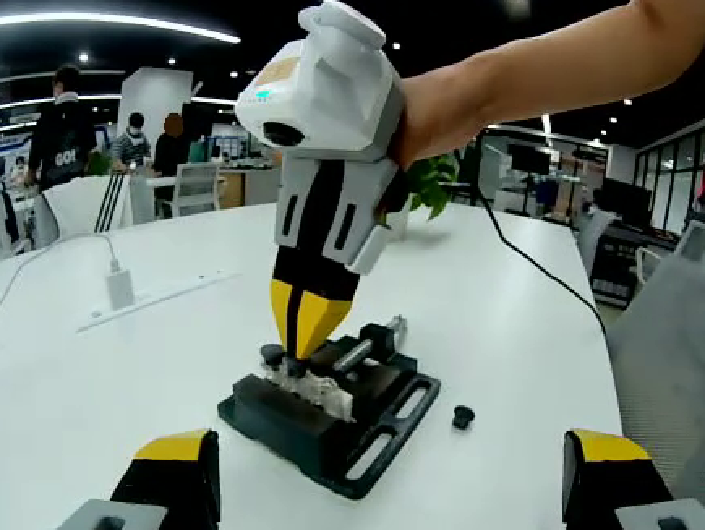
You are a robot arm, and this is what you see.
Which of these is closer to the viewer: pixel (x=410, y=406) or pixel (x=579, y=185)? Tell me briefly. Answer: That's pixel (x=410, y=406).
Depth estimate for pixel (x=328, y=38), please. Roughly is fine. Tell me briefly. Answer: 0.13 meters or so.
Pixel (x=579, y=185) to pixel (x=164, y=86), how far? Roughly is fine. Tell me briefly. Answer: Looks like 7.24 meters.
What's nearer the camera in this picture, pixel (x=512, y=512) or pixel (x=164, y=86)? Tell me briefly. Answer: Pixel (x=512, y=512) is closer to the camera.
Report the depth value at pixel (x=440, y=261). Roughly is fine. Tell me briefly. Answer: It's roughly 0.72 meters from the lens.
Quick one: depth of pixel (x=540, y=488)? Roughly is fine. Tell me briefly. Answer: It's roughly 0.17 meters from the lens.
